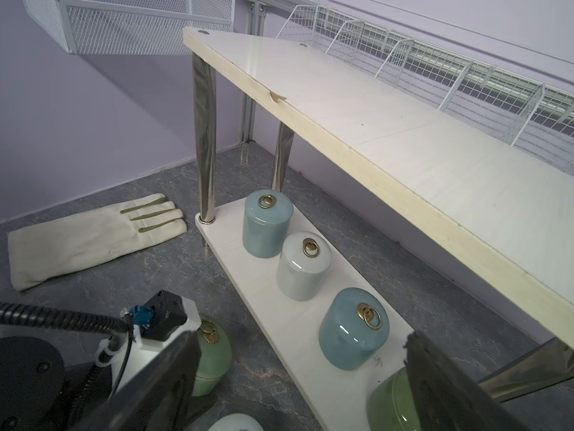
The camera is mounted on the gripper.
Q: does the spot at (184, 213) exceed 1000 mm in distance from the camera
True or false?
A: False
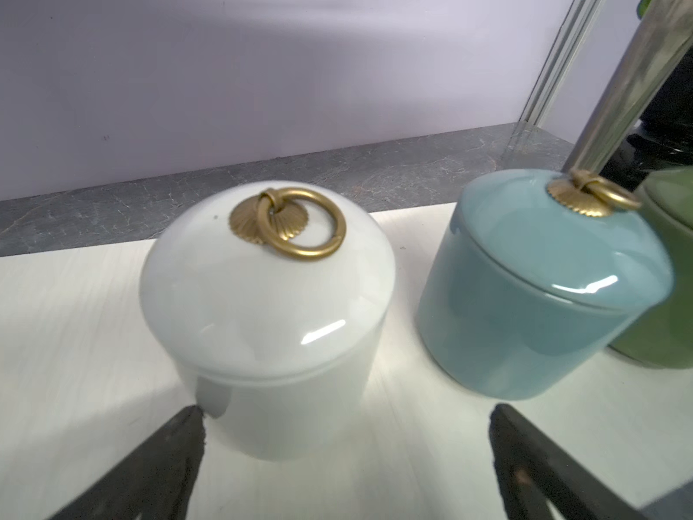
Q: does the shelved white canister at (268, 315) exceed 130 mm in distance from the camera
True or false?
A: False
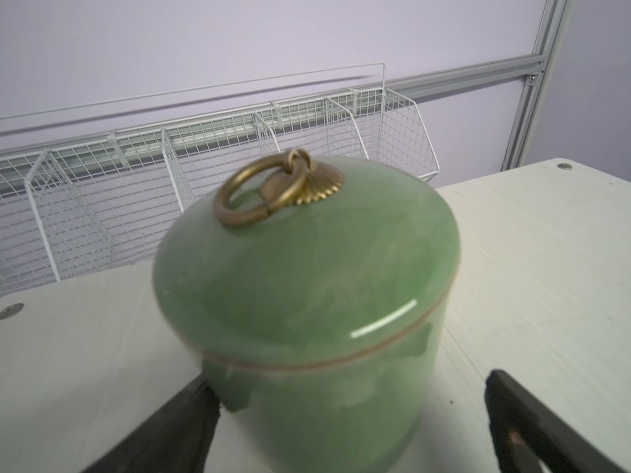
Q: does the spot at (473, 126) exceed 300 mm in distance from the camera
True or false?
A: True
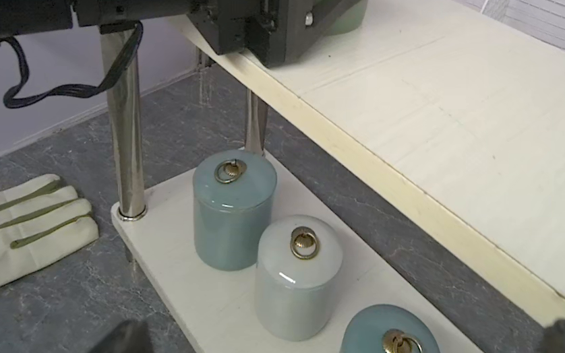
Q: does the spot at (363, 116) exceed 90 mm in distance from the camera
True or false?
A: True
